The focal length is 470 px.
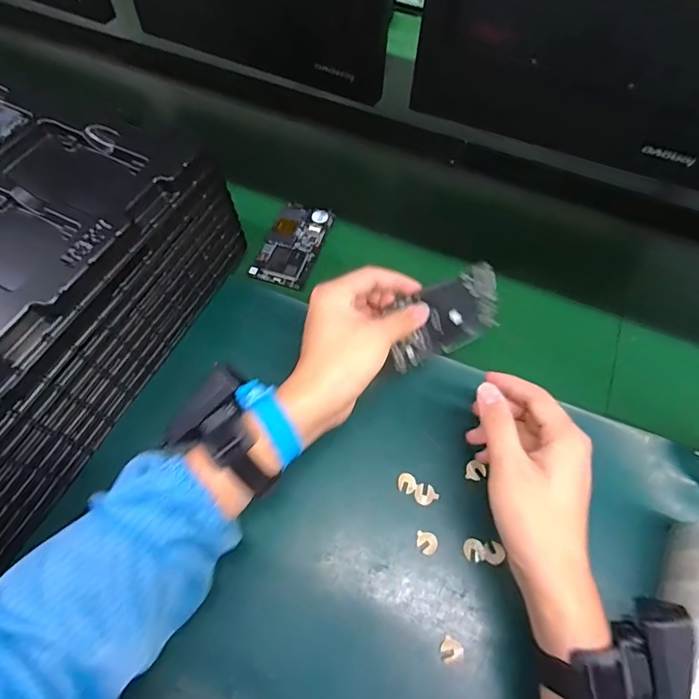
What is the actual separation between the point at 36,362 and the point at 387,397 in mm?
288

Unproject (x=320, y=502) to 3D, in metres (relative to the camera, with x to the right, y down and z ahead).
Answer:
(-0.025, 0.132, 0.425)

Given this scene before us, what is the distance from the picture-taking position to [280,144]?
26.41 inches

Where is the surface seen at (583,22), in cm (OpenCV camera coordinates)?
(24.1, -33.7, 45.9)

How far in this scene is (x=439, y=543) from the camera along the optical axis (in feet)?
1.352

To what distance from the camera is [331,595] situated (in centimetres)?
39.9

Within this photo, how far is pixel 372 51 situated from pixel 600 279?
0.406 meters

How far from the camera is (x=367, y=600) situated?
1.298 feet

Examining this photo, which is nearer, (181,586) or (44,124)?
(181,586)

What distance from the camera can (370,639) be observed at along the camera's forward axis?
385mm

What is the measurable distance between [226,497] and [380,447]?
150mm

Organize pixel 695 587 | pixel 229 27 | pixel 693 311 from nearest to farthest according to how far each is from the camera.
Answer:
pixel 695 587 → pixel 693 311 → pixel 229 27

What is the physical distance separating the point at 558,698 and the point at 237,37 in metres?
0.773

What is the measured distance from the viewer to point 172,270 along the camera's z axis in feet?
1.477

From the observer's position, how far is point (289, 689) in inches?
14.74

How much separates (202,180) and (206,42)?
0.368 m

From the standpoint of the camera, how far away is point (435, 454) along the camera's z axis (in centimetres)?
44.4

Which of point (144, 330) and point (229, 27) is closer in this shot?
point (144, 330)

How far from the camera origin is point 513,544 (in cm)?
31.9

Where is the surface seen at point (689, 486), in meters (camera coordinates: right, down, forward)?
(0.305, 0.122, 0.419)

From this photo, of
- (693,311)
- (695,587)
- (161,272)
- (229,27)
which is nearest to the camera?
(695,587)

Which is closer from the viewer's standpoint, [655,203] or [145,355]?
[145,355]
